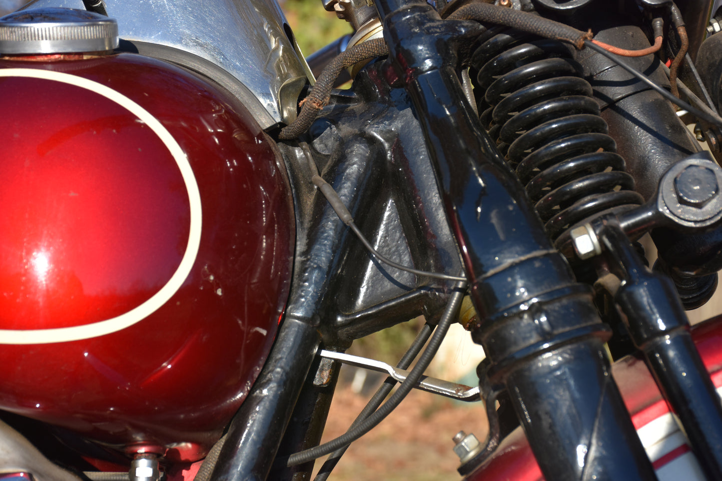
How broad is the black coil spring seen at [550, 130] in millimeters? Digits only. 61
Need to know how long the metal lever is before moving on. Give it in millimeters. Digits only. 102
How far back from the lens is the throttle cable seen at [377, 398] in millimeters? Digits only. 548
